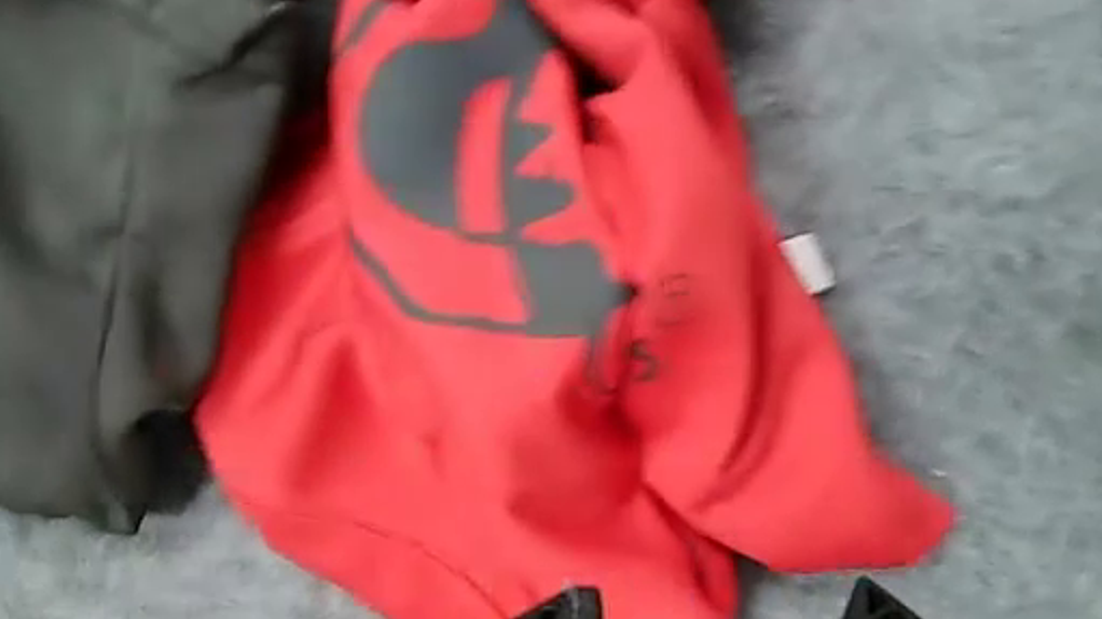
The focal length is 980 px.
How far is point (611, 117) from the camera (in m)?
0.20
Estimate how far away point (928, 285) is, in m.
0.24
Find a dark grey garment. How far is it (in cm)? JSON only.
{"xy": [139, 78], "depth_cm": 22.1}
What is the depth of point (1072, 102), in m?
0.23
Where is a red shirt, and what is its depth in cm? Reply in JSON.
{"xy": [531, 361], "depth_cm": 19.7}
